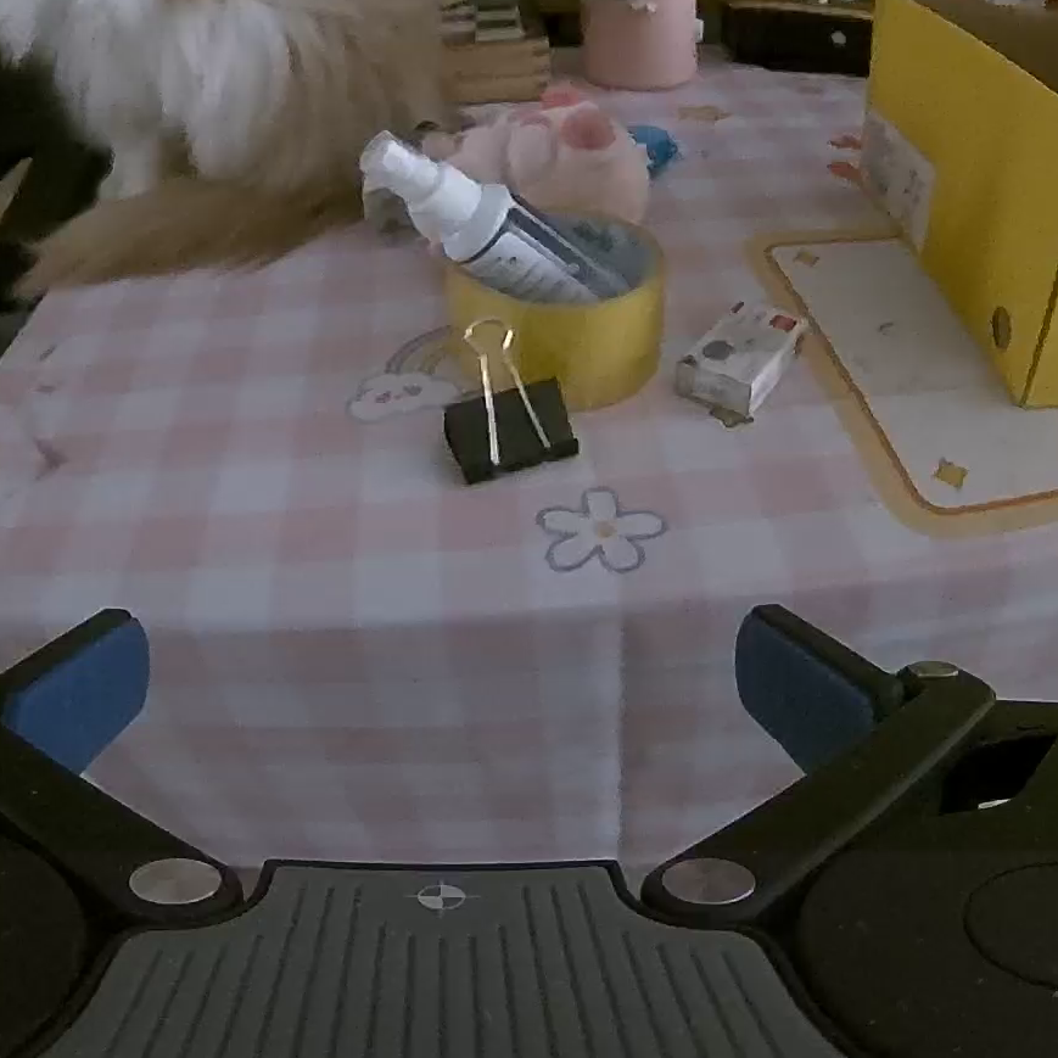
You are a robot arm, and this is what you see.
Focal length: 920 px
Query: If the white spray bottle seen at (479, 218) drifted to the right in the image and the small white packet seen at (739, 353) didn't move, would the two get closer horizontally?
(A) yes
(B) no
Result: A
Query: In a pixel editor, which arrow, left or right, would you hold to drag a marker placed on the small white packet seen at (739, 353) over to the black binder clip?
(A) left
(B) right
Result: A
